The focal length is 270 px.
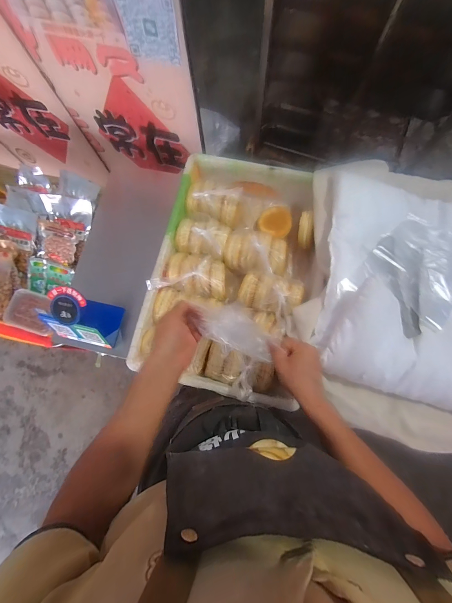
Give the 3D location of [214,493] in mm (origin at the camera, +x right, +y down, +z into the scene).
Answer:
(-11, 192, 270)

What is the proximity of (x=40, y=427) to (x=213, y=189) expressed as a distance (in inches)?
65.24

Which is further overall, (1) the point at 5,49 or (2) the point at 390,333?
(1) the point at 5,49

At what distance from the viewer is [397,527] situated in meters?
0.261

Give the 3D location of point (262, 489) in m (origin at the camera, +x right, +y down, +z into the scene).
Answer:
(0.040, 0.206, 0.294)

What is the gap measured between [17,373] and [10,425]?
291 millimetres

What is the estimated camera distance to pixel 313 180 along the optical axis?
690 millimetres

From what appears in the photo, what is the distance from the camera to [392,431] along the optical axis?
0.538m

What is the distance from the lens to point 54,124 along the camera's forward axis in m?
1.048

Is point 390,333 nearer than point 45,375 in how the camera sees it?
Yes

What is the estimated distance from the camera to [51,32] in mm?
685

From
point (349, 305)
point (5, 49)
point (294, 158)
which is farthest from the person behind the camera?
point (294, 158)

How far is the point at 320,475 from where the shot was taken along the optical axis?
1.100 feet

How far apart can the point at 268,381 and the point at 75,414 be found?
1.422m

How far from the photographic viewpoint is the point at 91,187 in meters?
0.901

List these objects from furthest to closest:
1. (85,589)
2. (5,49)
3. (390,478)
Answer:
(5,49) > (390,478) > (85,589)

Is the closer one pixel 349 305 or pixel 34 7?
pixel 349 305

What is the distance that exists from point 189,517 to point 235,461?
81 millimetres

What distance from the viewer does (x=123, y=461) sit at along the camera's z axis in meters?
0.381

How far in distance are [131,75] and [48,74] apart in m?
0.311

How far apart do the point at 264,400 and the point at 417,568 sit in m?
0.404

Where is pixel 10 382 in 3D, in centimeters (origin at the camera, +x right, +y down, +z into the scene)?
(-129.7, 48.6, 161.9)

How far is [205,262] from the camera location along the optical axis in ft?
2.230
